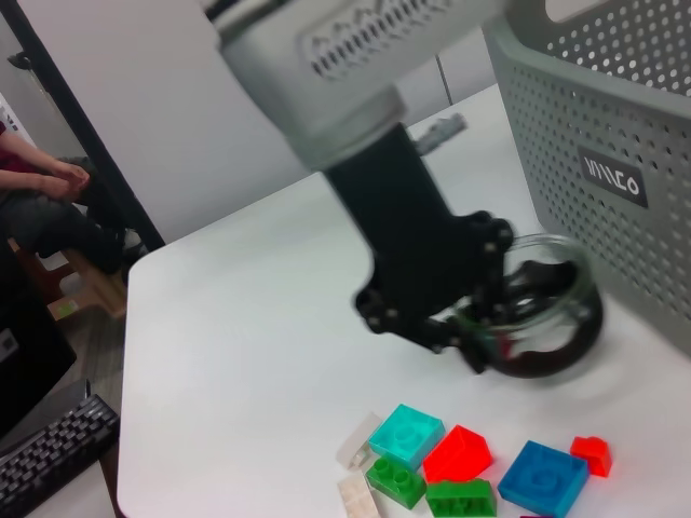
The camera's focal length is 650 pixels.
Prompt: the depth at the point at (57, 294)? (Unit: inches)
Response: It's about 92.1 in away.

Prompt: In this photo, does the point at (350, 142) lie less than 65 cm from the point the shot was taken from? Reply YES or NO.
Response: YES.

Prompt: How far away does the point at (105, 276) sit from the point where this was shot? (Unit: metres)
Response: Approximately 2.215 m.

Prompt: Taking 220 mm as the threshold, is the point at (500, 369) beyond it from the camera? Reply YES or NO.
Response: YES.

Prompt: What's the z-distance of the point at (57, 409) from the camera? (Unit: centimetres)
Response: Looks like 88.5 cm.

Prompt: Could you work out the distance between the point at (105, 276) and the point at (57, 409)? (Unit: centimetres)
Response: Just about 140.8 cm.

